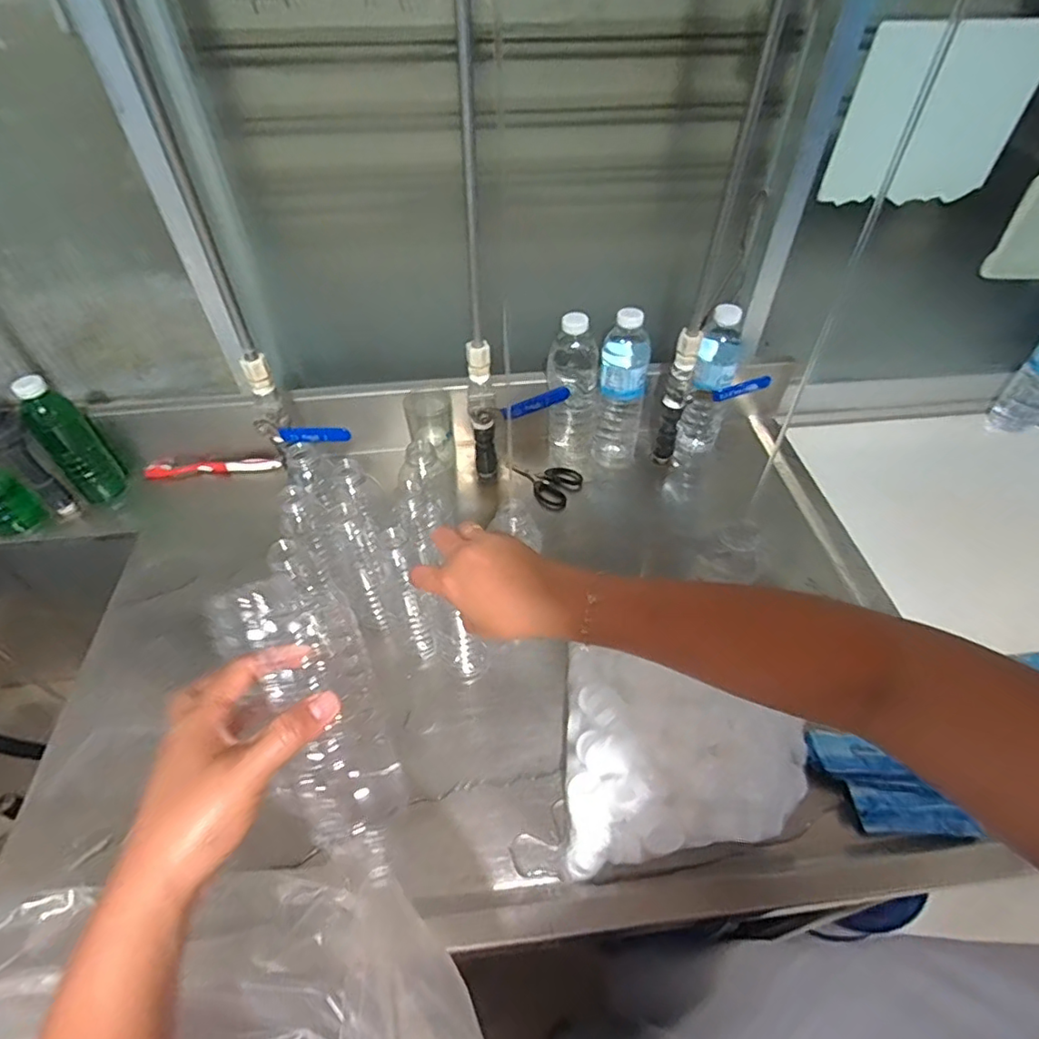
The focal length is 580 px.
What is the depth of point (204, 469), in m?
0.807
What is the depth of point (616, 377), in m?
0.732
